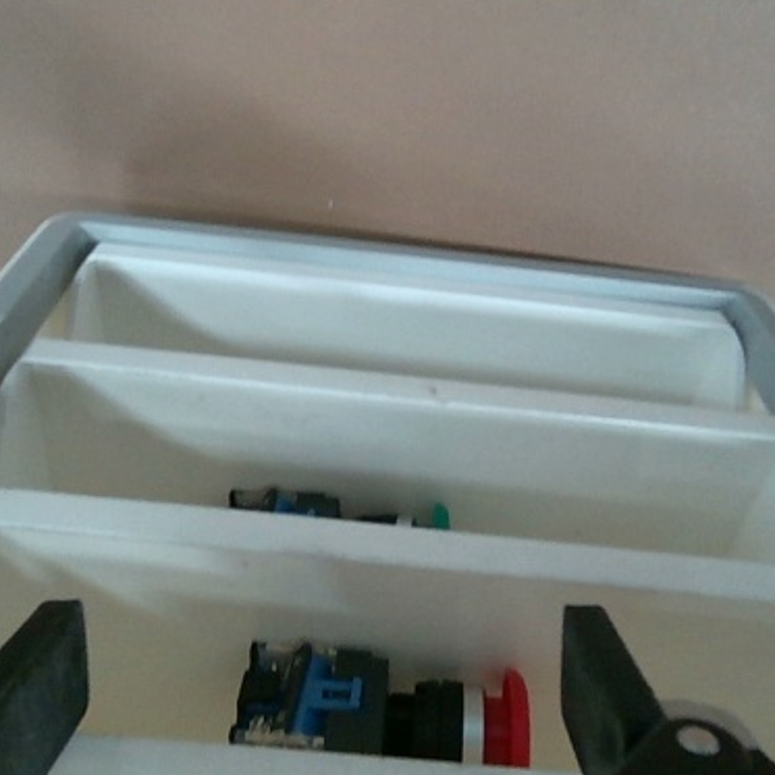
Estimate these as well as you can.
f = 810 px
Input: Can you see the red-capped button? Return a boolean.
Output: True
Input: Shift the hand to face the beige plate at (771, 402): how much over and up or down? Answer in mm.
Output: No beige plate in this image
